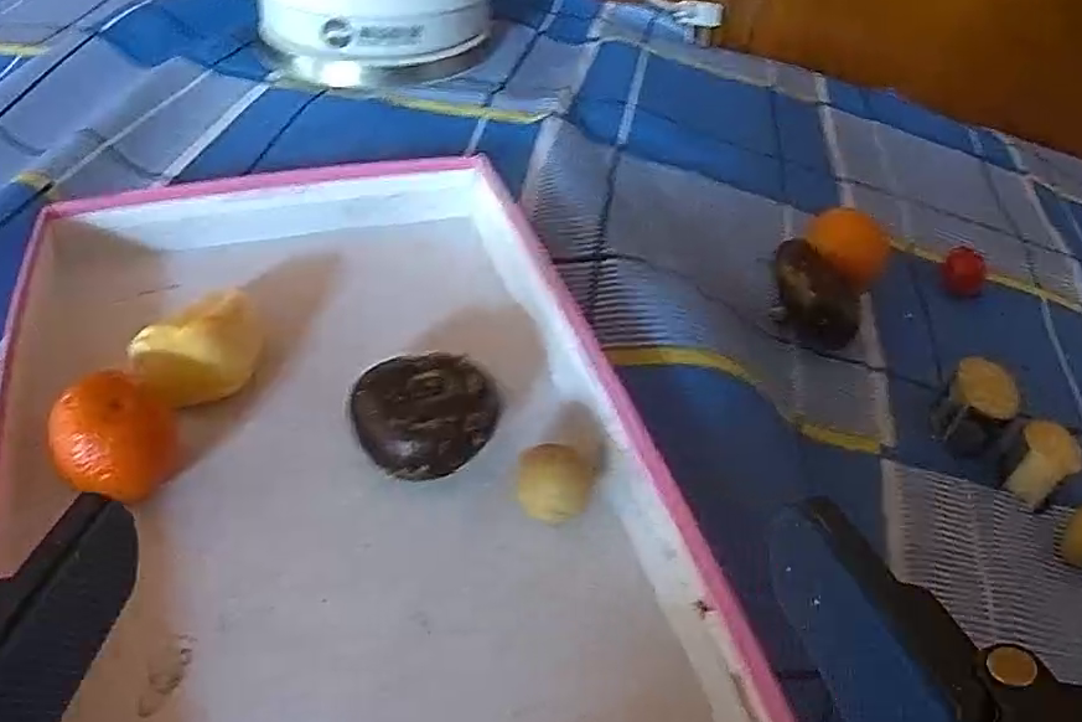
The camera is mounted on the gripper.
Scanning the photo from its left edge to its right, does the centre come before or after the yellow fruit at (193, 359)? after
If a robot misplaced the yellow fruit at (193, 359) onto the small tan fruit at (552, 475)'s location, which direction in the image fixes it, left or right? left
